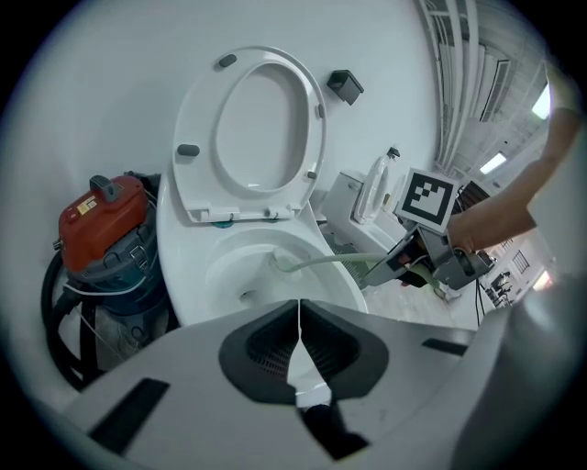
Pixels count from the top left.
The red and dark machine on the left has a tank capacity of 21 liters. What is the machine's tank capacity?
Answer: 21 liters
Camera-wise, the point at [395, 122] or the point at [197, 183], which is closer?
Answer: the point at [197, 183]
The point at [371, 220] vs the bowl at [197, 249], which is nearer the lens?
Answer: the bowl at [197, 249]
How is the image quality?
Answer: It is a wide fisheye view with dark corners, fairly clear in the middle and blurry near the edges.
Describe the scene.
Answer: A white toilet with its lid and seat raised stands against a pale wall, with a red and dark vacuum-like machine on its left. On the right, a person's arm holds a device bearing a black-and-white square marker, with a pale green rod reaching into the toilet. Dark gripper fingers are visible at the bottom, and a larger room with pipes and ceiling lights shows at the far right.
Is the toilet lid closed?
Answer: No, it's raised.
